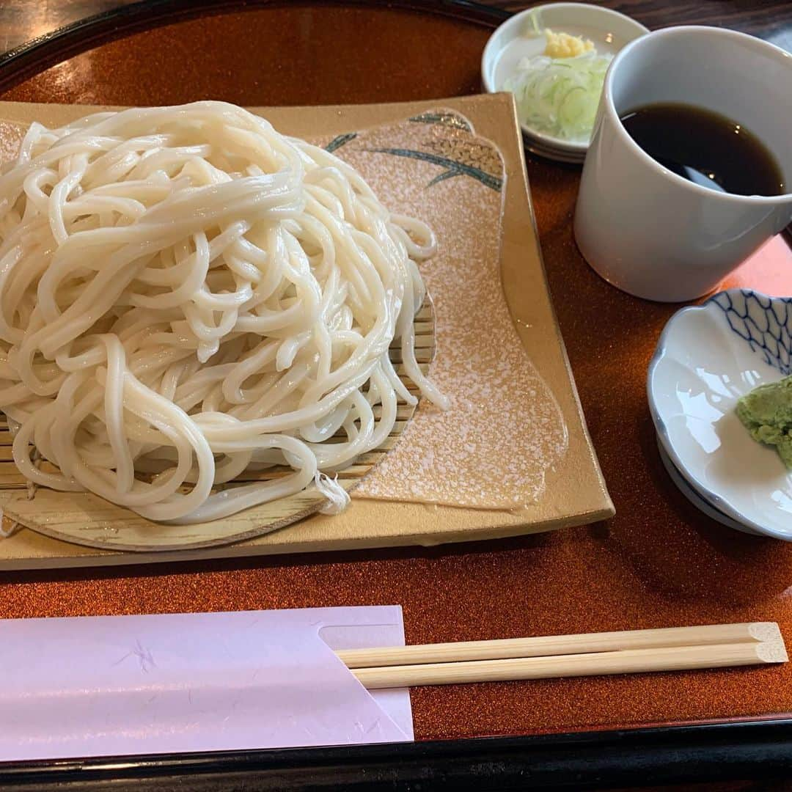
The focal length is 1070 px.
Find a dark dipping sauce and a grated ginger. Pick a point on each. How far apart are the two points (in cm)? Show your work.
Dark dipping sauce: at (705, 148), depth ≈ 35.4 cm
Grated ginger: at (565, 45), depth ≈ 41.8 cm
Offset across the image ≈ 6.6 cm
Depth offset = 41.8 − 35.4 = 6.4 cm
Total distance = √(offset across the image² + depth offset²) = √(6.6² + 6.4²) = 9.2 cm
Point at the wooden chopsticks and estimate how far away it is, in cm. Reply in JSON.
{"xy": [567, 656], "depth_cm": 29.8}
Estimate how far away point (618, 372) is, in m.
0.35
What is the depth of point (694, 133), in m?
0.36
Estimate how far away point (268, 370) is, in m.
0.32
